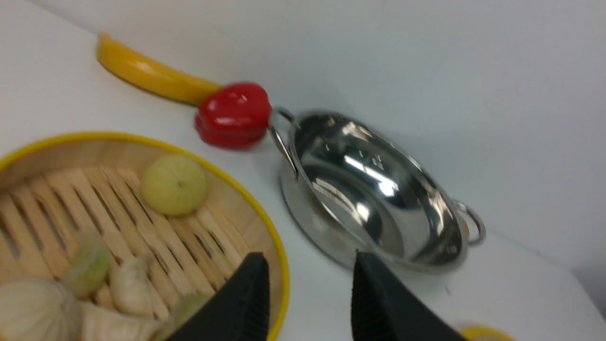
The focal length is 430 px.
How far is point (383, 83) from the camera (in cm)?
58.1
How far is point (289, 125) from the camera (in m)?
0.508
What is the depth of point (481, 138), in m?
0.650
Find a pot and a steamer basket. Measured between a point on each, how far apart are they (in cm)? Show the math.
Pot: pixel (369, 204), depth ≈ 60.1 cm
Steamer basket: pixel (70, 175), depth ≈ 33.6 cm
Gap across the image ≈ 27.8 cm
Depth gap = 60.1 - 33.6 = 26.5 cm
Straight-line distance = √(gap across the image² + depth gap²) = √(27.8² + 26.5²) = 38.4 cm
